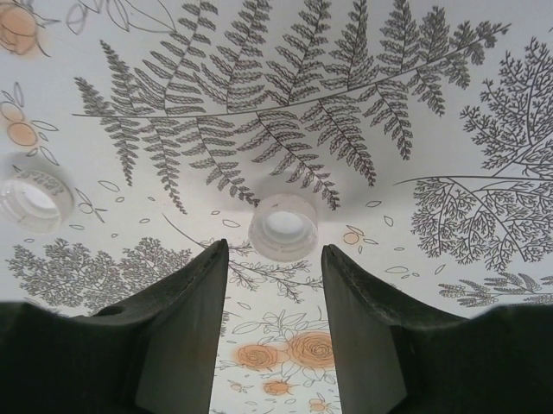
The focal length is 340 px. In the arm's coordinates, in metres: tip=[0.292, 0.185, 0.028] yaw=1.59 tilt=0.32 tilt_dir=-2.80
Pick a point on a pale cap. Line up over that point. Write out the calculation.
Pale cap: at (282, 226)
Spot straight below the gripper: (277, 233)
Error right in the image ≈ 0.002 m
Error up in the image ≈ 0.003 m
Image right, in the arm's axes = (cos(yaw), sin(yaw)) = (cos(1.59), sin(1.59)) = (-0.019, 1.000)
Image up, in the arm's axes = (-sin(yaw), cos(yaw)) = (-1.000, -0.019)
Move = error right × image right + error up × image up = 0.002 × (-0.019, 1.000) + 0.003 × (-1.000, -0.019) = (-0.003, 0.002) m
New position = tip + move = (0.292, 0.185) + (-0.003, 0.002) = (0.289, 0.187) m
Length of the move = √((-0.003)² + 0.002²) = 0.004 m
Lined up before moving (within 0.02 m)? 0.004 < 0.02, so yes
